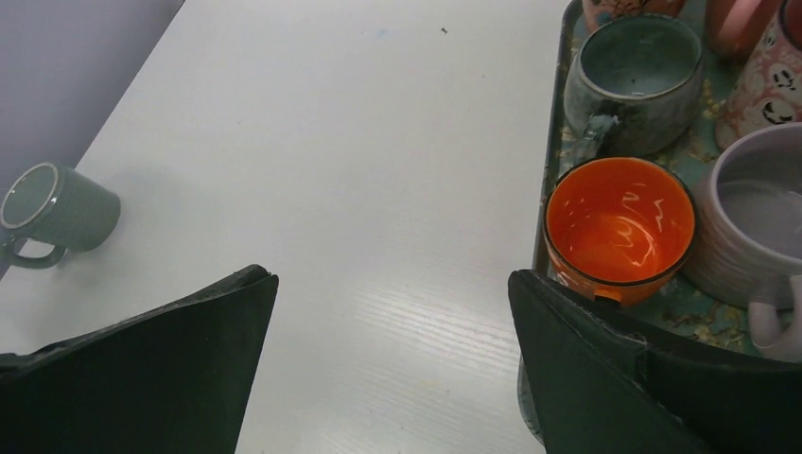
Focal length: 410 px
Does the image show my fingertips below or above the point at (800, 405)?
Above.
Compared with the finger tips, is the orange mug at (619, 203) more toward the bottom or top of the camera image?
Top.
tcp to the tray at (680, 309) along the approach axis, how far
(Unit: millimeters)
61 mm.
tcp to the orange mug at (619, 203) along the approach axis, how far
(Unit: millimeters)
130 mm.
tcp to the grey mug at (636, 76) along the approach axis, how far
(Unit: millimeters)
200 mm.
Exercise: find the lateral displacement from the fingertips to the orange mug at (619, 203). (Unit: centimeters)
Right 17.2 cm.
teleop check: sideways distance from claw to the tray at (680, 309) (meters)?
Right 0.209 m.
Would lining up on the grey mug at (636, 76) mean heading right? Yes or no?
Yes.
